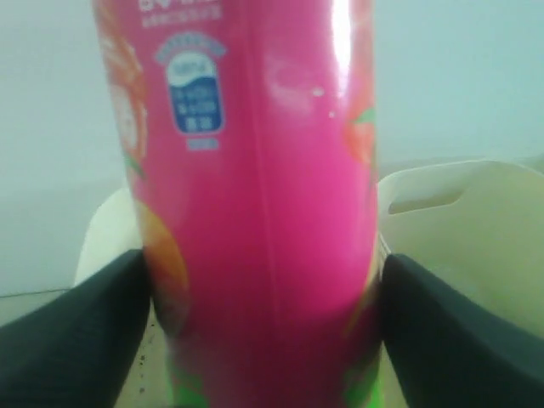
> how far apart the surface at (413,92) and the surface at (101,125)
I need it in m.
0.20m
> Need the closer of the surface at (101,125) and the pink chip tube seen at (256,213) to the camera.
the pink chip tube seen at (256,213)
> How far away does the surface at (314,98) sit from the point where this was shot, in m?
0.09m
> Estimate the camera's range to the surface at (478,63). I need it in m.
0.28m
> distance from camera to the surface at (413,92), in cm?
28cm
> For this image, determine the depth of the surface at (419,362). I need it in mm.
98mm
